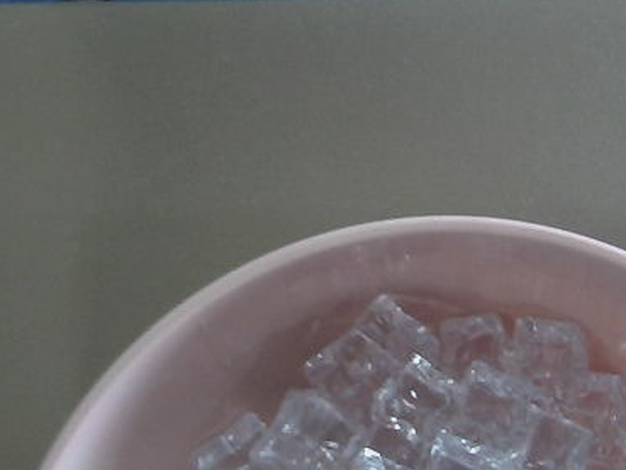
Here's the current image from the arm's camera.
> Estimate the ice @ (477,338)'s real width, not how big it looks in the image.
The ice @ (477,338) is roughly 14 mm across.
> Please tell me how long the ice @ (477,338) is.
In the real world, the longest dimension of the ice @ (477,338) is about 20 mm.
